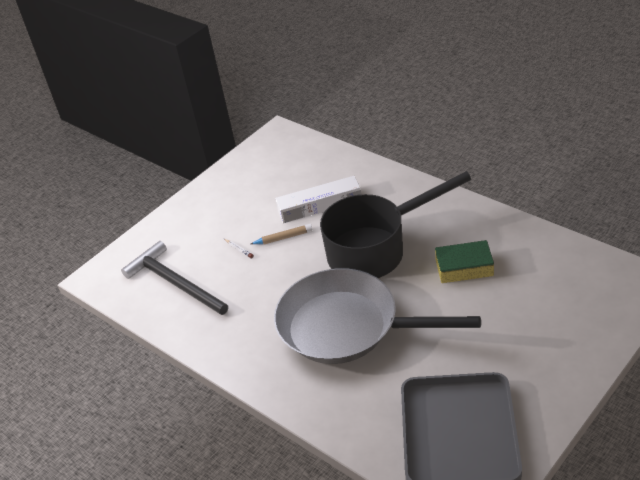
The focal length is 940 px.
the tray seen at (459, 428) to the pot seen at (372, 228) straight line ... 0.56 metres
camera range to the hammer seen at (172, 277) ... 2.00 metres
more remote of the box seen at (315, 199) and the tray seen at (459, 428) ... the box
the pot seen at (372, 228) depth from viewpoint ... 2.06 metres
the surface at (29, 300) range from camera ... 3.01 metres
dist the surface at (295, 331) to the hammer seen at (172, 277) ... 0.31 metres
